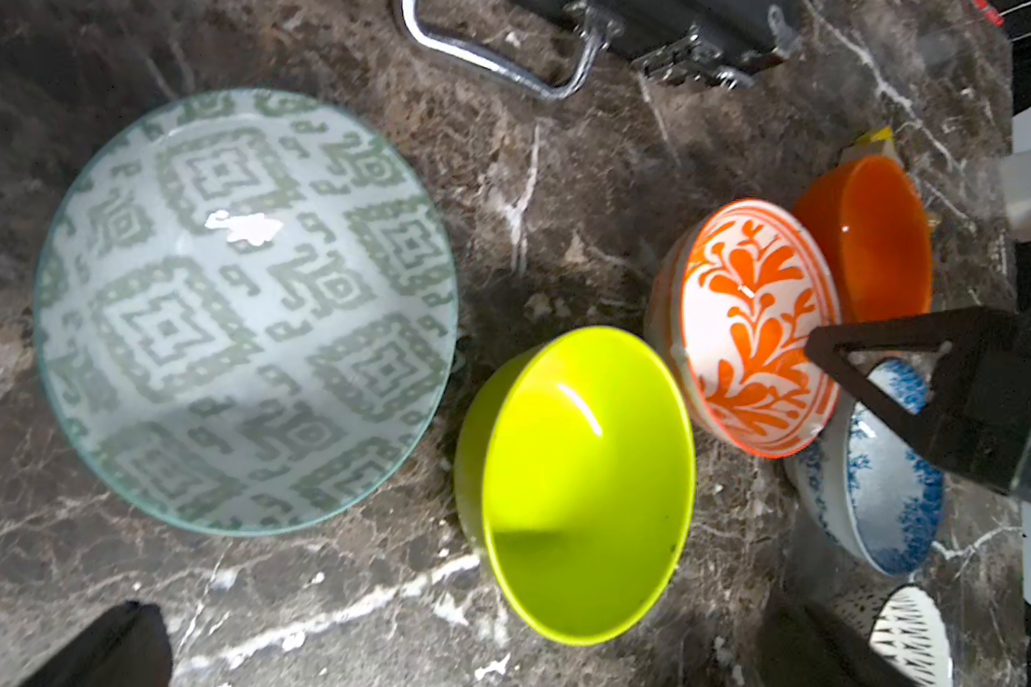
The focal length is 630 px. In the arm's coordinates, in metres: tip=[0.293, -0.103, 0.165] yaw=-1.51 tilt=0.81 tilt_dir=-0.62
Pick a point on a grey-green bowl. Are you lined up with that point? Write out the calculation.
Grey-green bowl: at (244, 313)
Where the gripper would land, going straight down: (275, 509)
Gap right in the image ≈ 0.000 m
Gap up in the image ≈ 0.053 m
Image right, in the arm's axes = (cos(yaw), sin(yaw)) = (cos(-1.51), sin(-1.51)) = (0.061, -0.998)
Image up, in the arm's axes = (-sin(yaw), cos(yaw)) = (0.998, 0.061)
Move = gap right × image right + gap up × image up = 0.000 × (0.061, -0.998) + 0.053 × (0.998, 0.061) = (0.053, 0.003) m
New position = tip + move = (0.293, -0.103) + (0.053, 0.003) = (0.346, -0.100) m
Distance to move = √(0.053² + 0.003²) = 0.053 m
Lined up (within 0.02 m)? 0.053 ≥ 0.02, so no
